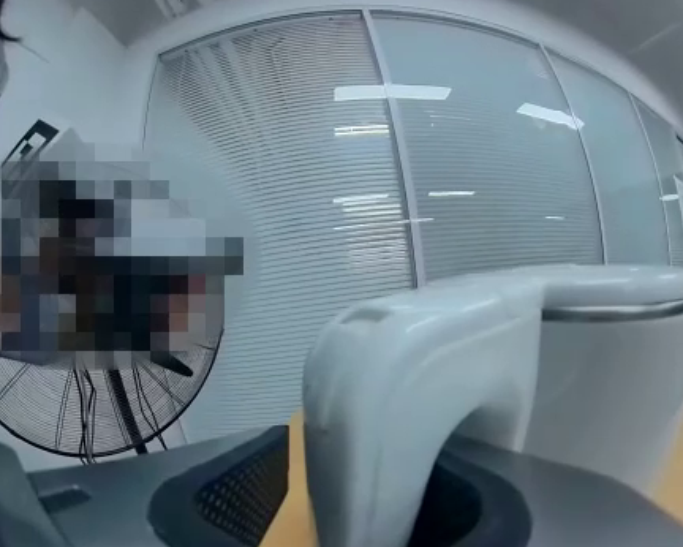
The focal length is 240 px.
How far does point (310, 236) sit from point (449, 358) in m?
0.783

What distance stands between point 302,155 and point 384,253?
0.460 meters

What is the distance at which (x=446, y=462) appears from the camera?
0.058 m

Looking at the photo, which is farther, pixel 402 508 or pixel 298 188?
pixel 298 188

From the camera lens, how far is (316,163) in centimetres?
82.6

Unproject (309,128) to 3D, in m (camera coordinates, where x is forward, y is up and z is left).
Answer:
(0.827, 0.539, 0.118)

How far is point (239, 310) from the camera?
0.807 m

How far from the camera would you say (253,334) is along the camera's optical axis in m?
0.807

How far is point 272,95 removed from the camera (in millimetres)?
826

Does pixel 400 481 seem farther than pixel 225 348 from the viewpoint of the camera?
No

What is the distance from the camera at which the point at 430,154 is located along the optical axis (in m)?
0.837

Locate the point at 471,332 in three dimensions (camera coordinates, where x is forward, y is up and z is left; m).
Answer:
(0.070, -0.018, -0.043)

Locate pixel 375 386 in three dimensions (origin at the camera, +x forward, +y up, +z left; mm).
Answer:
(62, -32, -10)

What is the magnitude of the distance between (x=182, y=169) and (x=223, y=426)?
104.0 cm

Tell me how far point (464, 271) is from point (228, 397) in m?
1.024

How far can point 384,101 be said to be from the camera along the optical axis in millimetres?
835

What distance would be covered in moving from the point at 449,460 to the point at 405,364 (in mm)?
38

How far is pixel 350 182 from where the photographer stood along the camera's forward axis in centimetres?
82.8

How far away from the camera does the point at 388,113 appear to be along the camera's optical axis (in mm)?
835

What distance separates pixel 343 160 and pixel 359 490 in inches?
35.69

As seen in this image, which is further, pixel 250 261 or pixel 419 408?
pixel 250 261
